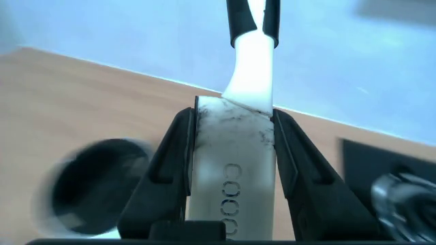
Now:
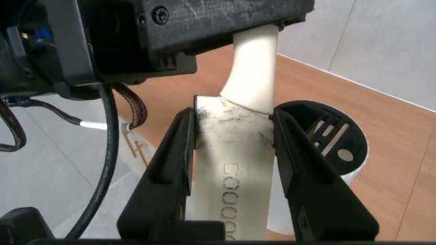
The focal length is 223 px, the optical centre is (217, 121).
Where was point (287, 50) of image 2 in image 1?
[148, 73]
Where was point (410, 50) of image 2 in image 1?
hidden
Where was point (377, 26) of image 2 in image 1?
[211, 46]
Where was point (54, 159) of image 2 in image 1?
out of view
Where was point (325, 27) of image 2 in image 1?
[172, 49]
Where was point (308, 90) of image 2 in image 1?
[169, 112]
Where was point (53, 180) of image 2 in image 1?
out of view
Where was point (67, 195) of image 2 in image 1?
out of view
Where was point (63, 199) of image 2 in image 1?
out of view
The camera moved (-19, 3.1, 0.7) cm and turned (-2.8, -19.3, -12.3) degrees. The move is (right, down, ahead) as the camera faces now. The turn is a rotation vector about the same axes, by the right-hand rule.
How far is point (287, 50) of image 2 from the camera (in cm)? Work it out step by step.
In image 1: (148, 73)
Lens distortion: small
Without the rotation = (148, 73) rotated by (2.8, 19.3, 12.3) degrees = (237, 58)
Shift in x = 237 − 287 = -50 px
Pixels from centre = 237 − 217 = 20 px
Depth = (focal length × move right − pixels from centre × move ahead) / shift = (223 × (-19) − 20 × 0.7) / (-50) = (-4237 − 14) / (-50) = -4251 / (-50) = 85.0 cm
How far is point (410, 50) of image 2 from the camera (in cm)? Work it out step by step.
In image 1: hidden, so can't triangulate
Depth ≈ 58.6 cm
